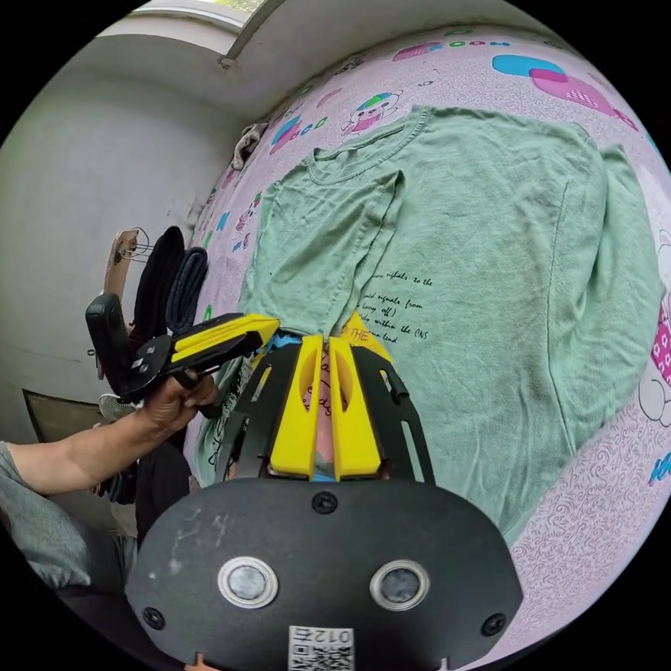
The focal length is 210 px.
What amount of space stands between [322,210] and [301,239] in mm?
69

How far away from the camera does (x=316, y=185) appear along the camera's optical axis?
41.8cm

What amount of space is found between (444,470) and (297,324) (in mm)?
282

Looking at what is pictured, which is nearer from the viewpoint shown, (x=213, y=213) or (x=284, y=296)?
(x=284, y=296)

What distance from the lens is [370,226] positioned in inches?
11.33

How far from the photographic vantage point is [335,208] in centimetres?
33.4

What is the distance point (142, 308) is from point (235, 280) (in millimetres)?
587

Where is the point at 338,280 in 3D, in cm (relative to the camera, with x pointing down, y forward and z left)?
(-8.2, 31.4, -0.4)

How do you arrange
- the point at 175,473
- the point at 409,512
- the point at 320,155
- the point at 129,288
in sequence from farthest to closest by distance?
the point at 129,288 → the point at 175,473 → the point at 320,155 → the point at 409,512

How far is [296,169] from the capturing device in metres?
0.48

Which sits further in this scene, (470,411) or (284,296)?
(284,296)

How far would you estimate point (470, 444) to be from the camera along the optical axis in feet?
0.55

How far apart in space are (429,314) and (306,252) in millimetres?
237

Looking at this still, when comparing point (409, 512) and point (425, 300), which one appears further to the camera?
point (425, 300)

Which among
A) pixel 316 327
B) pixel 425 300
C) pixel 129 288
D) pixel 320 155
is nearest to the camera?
pixel 425 300

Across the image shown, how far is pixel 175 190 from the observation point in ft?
4.75

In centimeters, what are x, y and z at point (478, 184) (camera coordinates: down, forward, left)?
(-18.6, 19.5, -18.1)

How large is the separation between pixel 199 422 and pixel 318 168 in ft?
2.79

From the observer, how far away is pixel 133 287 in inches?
59.67

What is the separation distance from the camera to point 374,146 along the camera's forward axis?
323 mm

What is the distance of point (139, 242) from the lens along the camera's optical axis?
1200 millimetres

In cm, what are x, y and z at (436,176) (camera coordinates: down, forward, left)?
(-21.9, 23.4, -14.3)

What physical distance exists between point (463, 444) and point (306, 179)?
0.59 m
